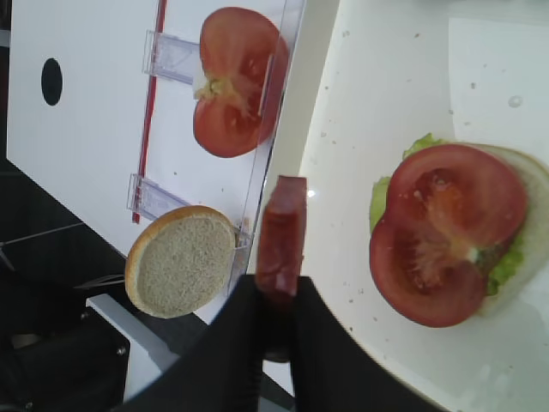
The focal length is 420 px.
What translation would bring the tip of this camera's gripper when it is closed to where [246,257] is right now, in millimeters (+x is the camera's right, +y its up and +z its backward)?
(-22, -15, -187)

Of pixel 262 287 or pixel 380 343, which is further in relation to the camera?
pixel 380 343

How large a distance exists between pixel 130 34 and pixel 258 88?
0.205 m

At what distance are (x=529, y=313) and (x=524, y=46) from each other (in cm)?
13.1

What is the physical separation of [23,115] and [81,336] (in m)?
0.363

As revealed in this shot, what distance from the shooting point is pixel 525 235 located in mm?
196

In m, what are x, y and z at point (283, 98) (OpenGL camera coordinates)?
(0.004, 0.061, -0.271)

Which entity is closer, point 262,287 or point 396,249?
point 262,287

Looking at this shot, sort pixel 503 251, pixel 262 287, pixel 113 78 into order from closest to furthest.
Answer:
1. pixel 262 287
2. pixel 503 251
3. pixel 113 78

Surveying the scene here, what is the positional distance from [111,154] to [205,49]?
25.1cm

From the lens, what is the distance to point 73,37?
492 mm

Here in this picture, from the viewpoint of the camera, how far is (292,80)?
0.877ft

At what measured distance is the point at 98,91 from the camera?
1.527ft

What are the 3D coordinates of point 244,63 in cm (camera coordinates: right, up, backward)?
(-2.1, 8.4, -27.2)

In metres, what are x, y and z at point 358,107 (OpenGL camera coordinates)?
(0.051, 0.053, -0.262)

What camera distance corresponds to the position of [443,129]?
230 mm

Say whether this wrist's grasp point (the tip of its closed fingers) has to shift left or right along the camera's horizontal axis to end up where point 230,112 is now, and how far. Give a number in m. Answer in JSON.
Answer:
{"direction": "left", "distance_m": 0.031}

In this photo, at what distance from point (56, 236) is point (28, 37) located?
181.6 centimetres

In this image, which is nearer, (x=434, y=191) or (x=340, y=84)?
(x=434, y=191)

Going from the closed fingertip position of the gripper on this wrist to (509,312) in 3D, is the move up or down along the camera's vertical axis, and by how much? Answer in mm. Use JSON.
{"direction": "down", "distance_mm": 28}

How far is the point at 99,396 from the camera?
16.05 inches

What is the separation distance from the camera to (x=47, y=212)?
2201 millimetres

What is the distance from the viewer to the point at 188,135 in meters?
0.375

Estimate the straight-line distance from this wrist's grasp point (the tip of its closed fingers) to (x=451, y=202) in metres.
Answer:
0.122

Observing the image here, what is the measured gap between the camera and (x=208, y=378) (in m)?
0.070

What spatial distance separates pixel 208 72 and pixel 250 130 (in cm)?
4.8

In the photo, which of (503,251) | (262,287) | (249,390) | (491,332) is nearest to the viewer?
(249,390)
